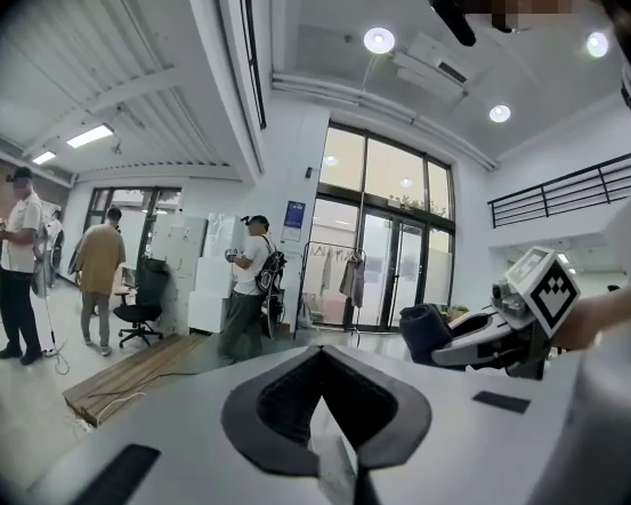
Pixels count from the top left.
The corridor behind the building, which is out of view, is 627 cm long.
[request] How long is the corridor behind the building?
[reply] 627 cm long
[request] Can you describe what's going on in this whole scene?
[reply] A dark gripper reaches over a pale surface in the foreground, with another device bearing a black-and-white square marker off to the right. Behind it is a bright white room with tall glass doors, a clothes rack and an office chair. Several people are standing around on the left side, one of them wearing a backpack.
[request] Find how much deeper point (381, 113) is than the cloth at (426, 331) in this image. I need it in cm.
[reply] About 294 cm
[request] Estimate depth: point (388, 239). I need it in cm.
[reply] About 327 cm
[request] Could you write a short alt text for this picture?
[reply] A wide-angle view from behind a dark gripper shows a bright, high-ceilinged workspace with several people standing in it.
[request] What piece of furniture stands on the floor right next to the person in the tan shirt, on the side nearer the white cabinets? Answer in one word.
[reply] Chair
